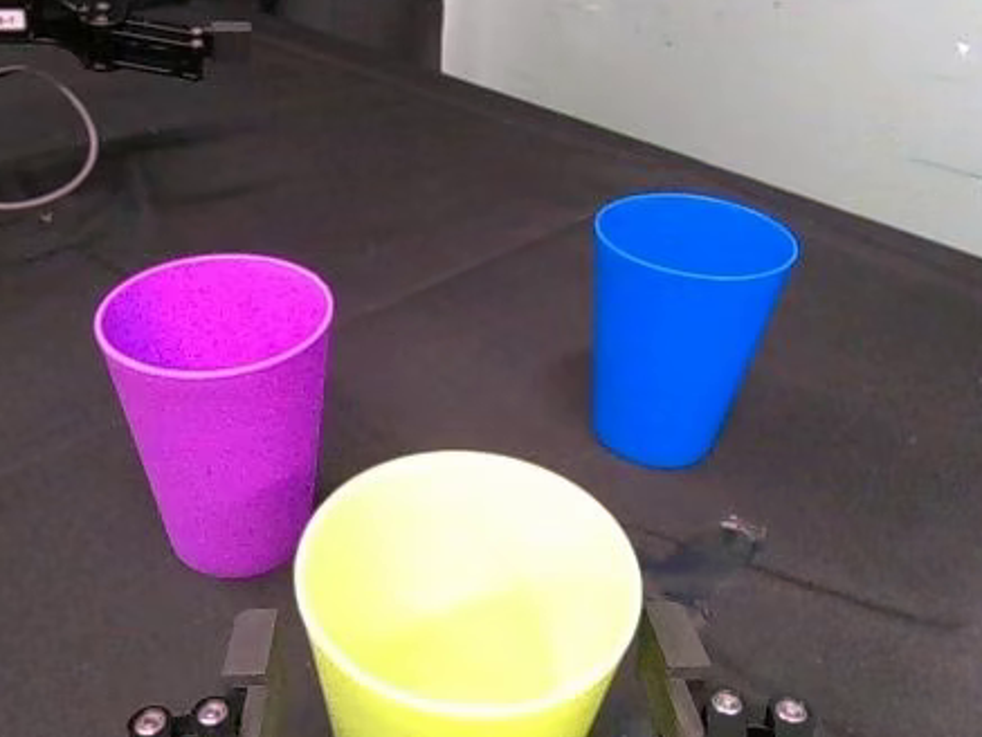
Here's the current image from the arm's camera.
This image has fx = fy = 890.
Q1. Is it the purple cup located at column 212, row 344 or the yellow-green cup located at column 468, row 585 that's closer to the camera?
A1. The yellow-green cup

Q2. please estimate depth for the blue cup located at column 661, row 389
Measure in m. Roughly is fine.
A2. About 0.29 m

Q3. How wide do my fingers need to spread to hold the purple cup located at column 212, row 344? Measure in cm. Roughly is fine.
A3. About 5 cm

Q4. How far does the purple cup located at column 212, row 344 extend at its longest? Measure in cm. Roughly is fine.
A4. About 9 cm

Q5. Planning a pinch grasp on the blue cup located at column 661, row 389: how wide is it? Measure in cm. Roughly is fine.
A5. About 5 cm

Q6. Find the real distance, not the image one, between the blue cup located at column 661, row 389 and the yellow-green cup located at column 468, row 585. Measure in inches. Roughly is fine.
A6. About 5 in

